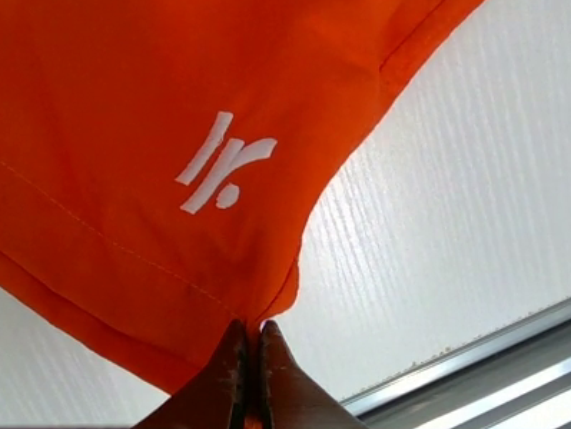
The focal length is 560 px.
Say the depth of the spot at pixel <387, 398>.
about 0.266 meters
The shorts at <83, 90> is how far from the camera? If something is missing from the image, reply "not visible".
about 0.198 meters
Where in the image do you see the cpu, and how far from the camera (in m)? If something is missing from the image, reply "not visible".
not visible
